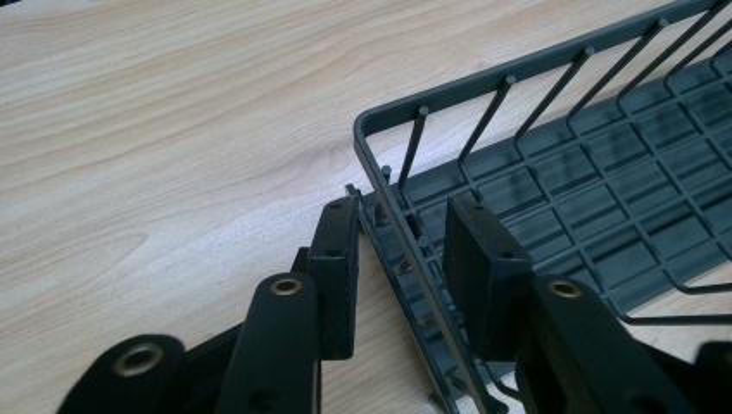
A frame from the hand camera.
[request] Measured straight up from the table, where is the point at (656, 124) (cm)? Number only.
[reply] 0.0
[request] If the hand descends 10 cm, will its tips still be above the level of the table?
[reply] no
